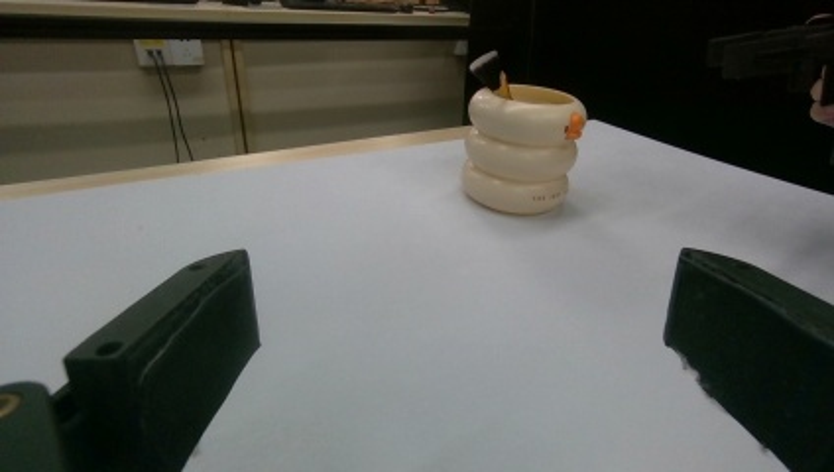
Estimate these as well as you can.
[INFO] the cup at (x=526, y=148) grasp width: 9.6 cm
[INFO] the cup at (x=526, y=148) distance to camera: 35.5 cm
